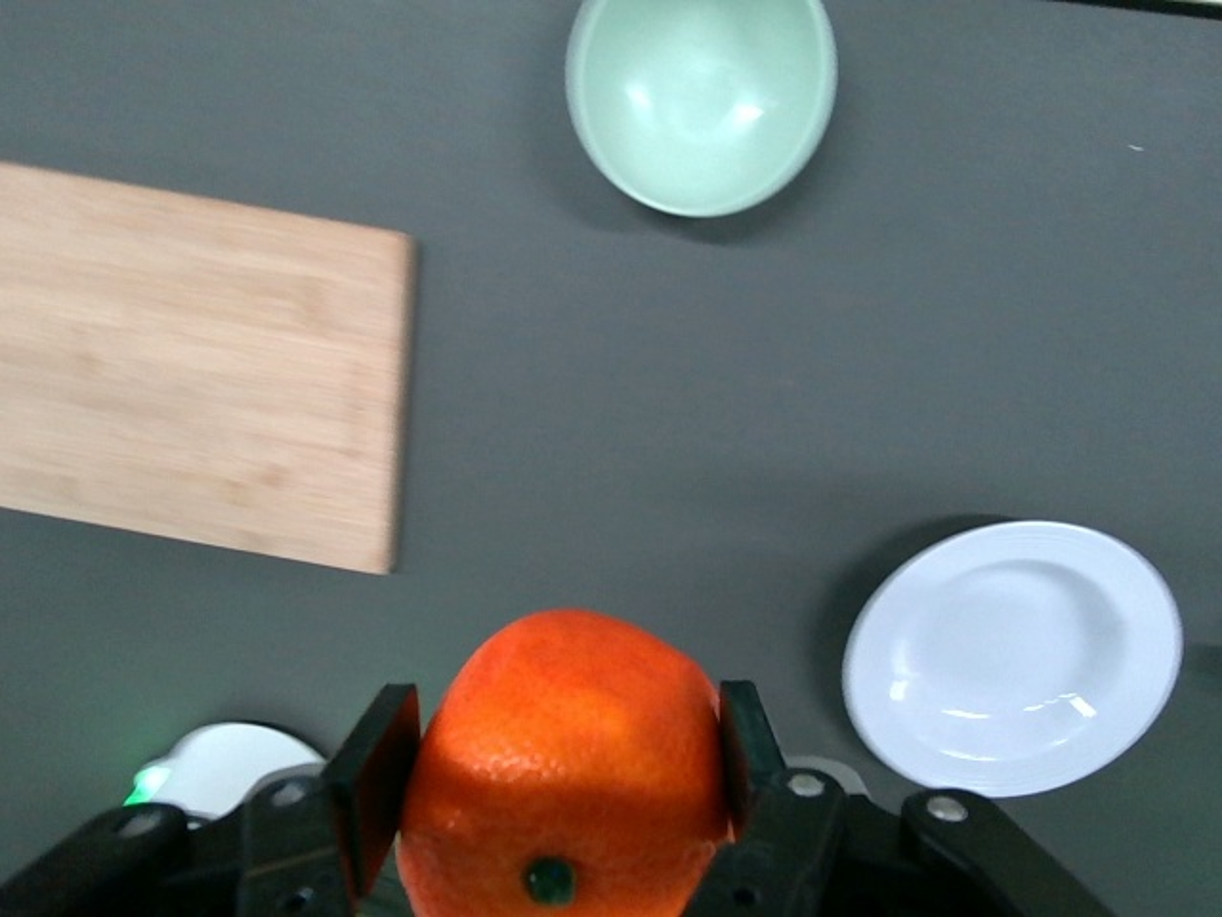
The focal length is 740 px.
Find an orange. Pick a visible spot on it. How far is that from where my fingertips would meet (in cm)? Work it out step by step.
Where the fingertips would meet: pixel (570, 746), depth ≈ 16.4 cm
Orange: pixel (566, 757), depth ≈ 12.7 cm
Ahead = object depth - fingertip depth = 12.7 - 16.4 = -3.7 cm
Right of the fingertips ≈ 0.2 cm
Down from the fingertips ≈ -1.2 cm
Distance = √(ahead² + right² + down²) = √((-3.7)² + 0.2² + (-1.2)²) = 3.9 cm
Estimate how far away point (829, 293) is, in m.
0.465
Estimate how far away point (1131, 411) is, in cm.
47.7
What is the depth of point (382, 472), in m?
0.507
